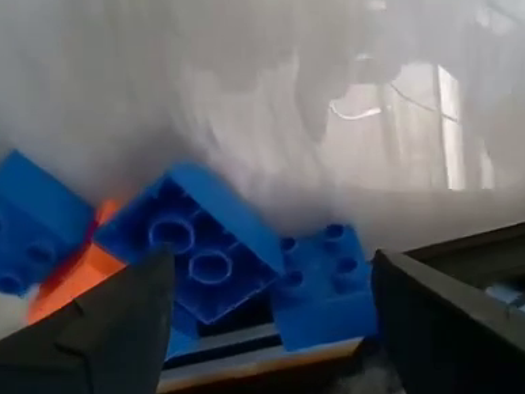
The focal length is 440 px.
<question>Does the right side of the frame lie nearer to the small blue block at (15,230) than the left side does?</question>
<answer>no</answer>
<question>If this photo were mirrored left to right, would the orange block at (94,264) end up on the left half?</question>
<answer>no</answer>
<question>If the camera swivels sideways, in which direction, right or left, does the orange block at (94,264) get centred before it is lost?</question>
<answer>left</answer>
